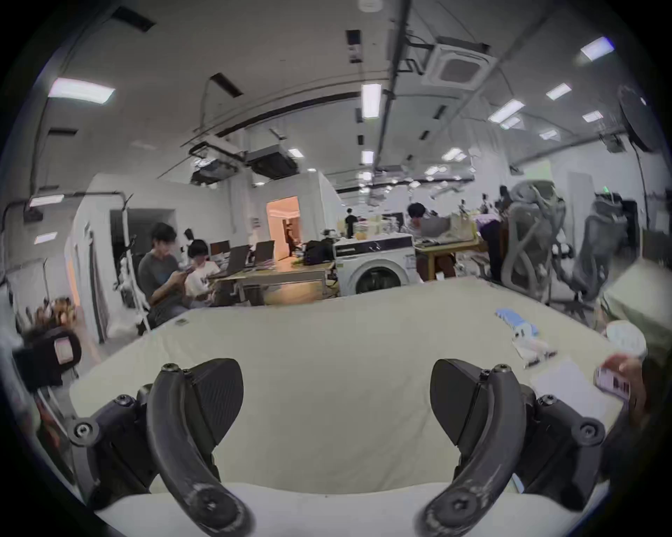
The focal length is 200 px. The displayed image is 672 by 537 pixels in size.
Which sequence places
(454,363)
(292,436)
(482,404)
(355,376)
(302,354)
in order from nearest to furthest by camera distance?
1. (482,404)
2. (454,363)
3. (292,436)
4. (355,376)
5. (302,354)

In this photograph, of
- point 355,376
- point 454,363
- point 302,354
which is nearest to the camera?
point 454,363

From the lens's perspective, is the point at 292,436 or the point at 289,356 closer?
the point at 292,436

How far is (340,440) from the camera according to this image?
0.888 ft

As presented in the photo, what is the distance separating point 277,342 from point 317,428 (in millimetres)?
422

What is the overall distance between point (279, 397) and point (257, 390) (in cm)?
7.9

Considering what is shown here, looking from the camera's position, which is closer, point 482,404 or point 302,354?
point 482,404

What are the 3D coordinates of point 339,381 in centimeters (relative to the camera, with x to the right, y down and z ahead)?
(0.8, 27.2, 43.4)

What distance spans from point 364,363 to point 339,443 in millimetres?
235

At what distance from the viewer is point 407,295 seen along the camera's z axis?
33.14 inches

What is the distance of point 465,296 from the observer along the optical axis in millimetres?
666

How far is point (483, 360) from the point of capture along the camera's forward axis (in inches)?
13.55

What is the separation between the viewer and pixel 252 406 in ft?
1.248

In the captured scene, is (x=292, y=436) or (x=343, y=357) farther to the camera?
(x=343, y=357)

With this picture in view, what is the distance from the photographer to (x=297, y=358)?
0.566 m

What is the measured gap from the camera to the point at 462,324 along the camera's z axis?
50.7cm

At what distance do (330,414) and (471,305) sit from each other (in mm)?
579

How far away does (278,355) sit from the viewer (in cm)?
59.6

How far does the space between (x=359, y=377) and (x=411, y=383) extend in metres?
0.127

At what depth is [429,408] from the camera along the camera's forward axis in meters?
0.290

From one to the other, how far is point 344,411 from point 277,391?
7.50 inches

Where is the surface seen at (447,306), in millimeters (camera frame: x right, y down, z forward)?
(404, 134, 640)

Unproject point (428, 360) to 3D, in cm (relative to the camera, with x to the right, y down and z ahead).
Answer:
(22.4, 22.4, 41.8)
